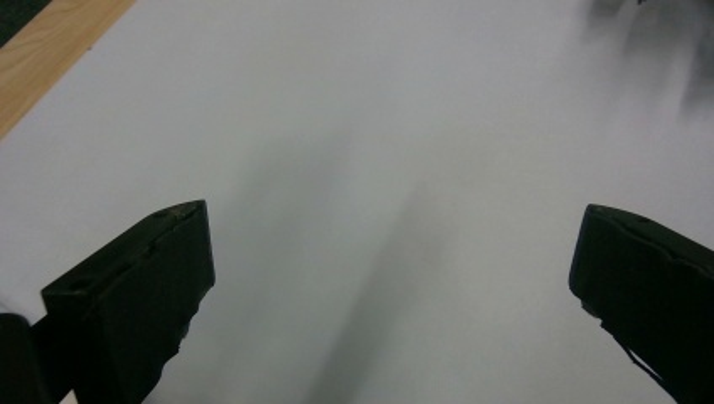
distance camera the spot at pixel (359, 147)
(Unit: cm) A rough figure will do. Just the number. 25
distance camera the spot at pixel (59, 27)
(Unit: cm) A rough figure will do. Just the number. 31
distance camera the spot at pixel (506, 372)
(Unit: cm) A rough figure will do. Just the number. 19
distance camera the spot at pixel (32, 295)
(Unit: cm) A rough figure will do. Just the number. 22
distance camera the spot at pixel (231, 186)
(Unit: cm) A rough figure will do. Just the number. 24
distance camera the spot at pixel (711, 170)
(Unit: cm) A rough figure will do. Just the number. 23
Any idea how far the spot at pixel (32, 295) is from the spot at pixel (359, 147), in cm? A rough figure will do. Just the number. 22
